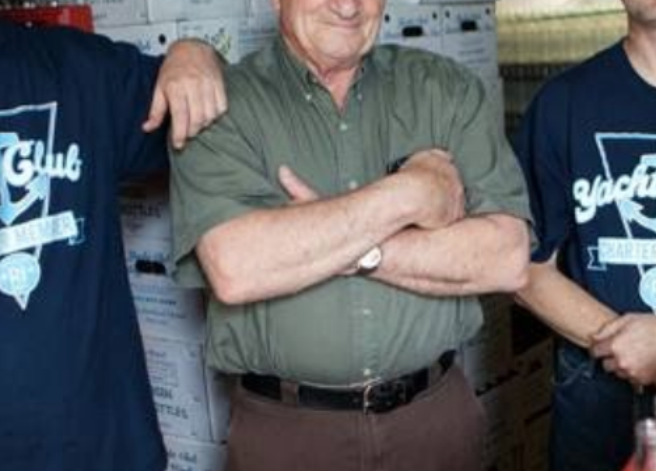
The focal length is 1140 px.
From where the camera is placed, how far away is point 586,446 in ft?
8.70

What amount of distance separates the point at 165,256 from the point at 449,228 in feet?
3.74

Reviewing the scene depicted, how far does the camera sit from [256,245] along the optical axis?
2.09 metres

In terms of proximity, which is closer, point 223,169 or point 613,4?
point 223,169

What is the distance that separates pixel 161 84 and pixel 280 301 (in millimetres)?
505

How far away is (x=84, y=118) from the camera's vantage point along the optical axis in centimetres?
229

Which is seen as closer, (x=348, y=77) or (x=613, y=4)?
(x=348, y=77)

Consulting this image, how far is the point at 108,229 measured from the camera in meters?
2.32

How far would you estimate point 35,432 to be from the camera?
2.15 m

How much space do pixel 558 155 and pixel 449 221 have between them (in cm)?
54

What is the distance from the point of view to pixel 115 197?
2.37 metres

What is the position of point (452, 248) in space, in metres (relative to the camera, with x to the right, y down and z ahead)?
(0.24, 0.02, 2.21)

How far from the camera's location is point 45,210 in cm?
218

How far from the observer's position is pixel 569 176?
2.63 metres

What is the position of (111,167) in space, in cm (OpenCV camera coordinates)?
(-44, -14, 235)

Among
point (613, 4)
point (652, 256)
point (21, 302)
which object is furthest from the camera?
point (613, 4)

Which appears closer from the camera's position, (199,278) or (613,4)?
(199,278)

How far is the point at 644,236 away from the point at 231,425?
100 centimetres

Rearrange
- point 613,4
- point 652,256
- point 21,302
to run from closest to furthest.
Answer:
point 21,302 < point 652,256 < point 613,4

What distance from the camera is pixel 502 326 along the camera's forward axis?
13.8 ft

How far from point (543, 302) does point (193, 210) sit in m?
0.86

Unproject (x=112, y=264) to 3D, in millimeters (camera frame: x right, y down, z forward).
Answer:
(-437, 60, 2320)

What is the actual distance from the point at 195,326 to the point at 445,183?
1130mm
